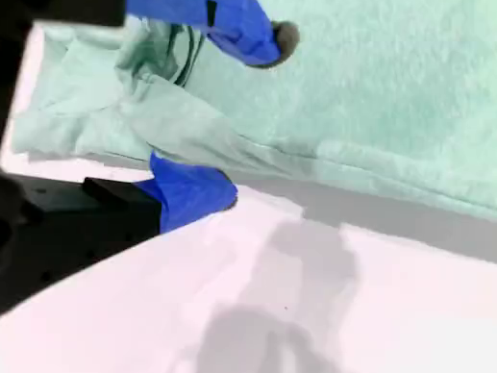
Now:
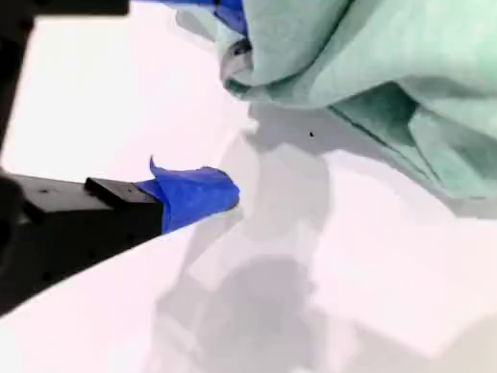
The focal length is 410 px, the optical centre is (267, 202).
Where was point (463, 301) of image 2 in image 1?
[147, 261]
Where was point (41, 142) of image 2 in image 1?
out of view
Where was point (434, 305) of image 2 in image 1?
[137, 264]
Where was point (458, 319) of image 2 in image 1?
[143, 270]
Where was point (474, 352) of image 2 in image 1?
[144, 283]
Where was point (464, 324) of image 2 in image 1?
[144, 271]
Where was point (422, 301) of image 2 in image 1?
[134, 263]
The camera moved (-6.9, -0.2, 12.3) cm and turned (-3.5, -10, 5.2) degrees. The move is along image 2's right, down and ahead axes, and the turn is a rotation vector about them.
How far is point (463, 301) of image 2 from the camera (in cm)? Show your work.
Match in image 1: (147, 261)
Lens distortion: too large to triangulate
Depth ≈ 10.3 cm
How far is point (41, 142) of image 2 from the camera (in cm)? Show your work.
Match in image 1: out of view, so can't triangulate
Depth ≈ 28.4 cm
